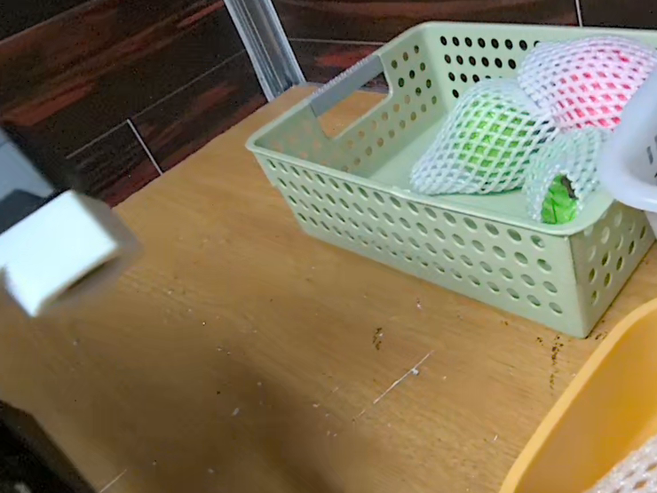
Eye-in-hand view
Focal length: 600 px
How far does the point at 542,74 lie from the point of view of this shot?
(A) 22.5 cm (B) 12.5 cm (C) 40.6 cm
(C)
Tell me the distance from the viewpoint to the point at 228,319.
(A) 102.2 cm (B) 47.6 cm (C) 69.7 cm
(B)
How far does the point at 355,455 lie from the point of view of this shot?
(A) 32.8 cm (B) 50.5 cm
(A)
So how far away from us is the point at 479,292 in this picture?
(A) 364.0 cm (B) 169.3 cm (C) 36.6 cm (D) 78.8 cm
(C)
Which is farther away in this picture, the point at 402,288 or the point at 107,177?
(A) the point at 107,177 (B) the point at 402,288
(A)
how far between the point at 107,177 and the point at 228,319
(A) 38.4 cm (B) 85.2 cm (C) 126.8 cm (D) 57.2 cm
(A)
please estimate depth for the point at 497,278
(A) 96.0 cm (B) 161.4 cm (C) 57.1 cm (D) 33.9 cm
(D)
